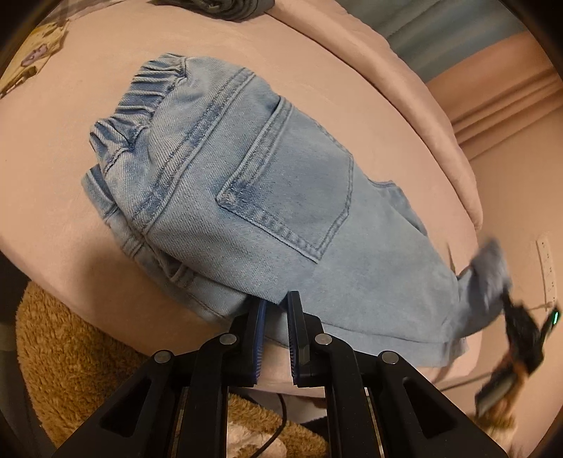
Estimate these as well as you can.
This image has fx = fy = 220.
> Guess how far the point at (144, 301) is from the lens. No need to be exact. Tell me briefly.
In camera coordinates, the point at (144, 301) has a depth of 11 cm.
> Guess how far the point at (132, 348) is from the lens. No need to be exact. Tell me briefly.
In camera coordinates, the point at (132, 348) has a depth of 10 cm.
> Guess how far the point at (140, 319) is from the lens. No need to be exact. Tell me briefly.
In camera coordinates, the point at (140, 319) has a depth of 10 cm.
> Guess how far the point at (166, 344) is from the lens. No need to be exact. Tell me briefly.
In camera coordinates, the point at (166, 344) has a depth of 11 cm.
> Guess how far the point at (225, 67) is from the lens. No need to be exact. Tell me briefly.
In camera coordinates, the point at (225, 67) has a depth of 9 cm.
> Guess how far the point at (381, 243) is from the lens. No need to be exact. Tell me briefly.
In camera coordinates, the point at (381, 243) has a depth of 19 cm.
